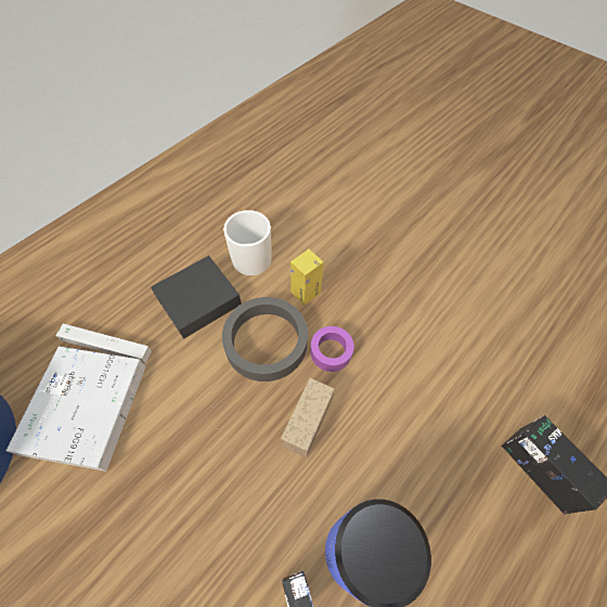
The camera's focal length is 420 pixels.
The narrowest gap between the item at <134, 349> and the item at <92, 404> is 4 millimetres.
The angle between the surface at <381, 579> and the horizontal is 0 degrees.
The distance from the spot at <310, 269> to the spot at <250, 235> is 126 millimetres.
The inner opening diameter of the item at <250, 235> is 51 millimetres.
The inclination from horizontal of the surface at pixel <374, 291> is 0 degrees.
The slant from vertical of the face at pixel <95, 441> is 90 degrees.
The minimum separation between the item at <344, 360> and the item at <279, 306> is 5 millimetres.
